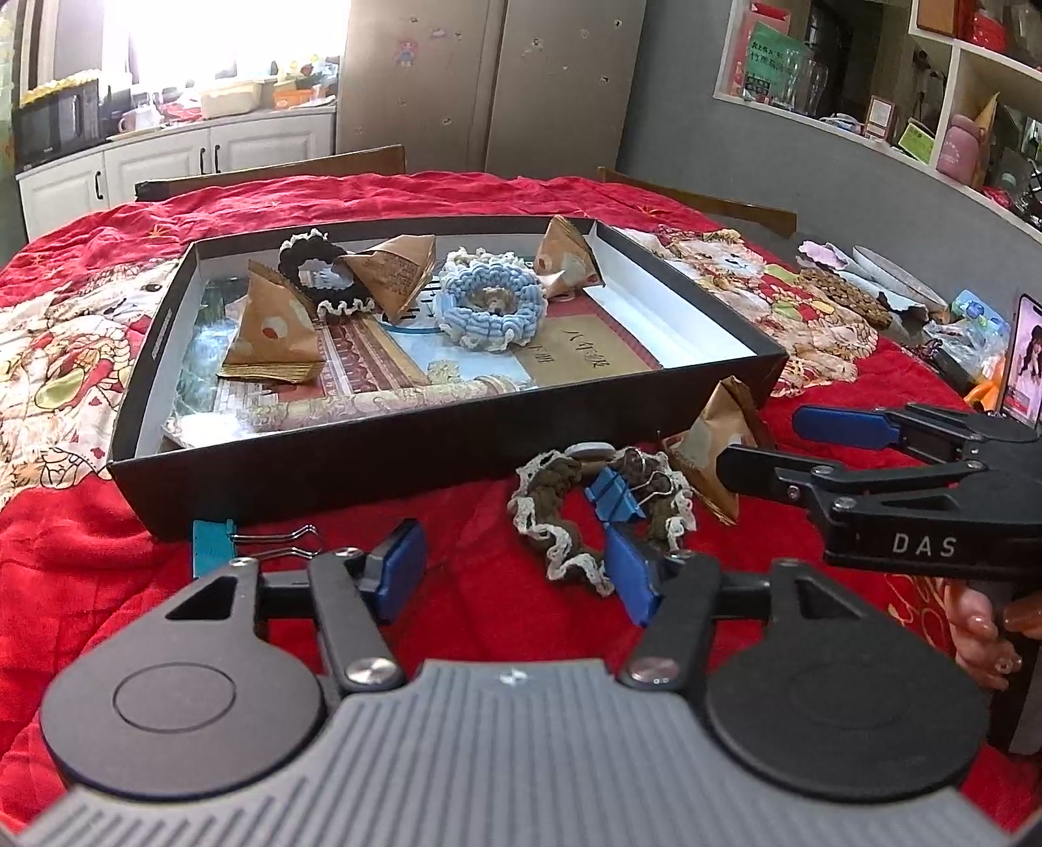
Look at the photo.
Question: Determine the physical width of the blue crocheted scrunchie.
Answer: 2.4in

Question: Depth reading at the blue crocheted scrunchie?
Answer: 11.1in

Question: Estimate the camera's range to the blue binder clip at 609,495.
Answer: 7.4in

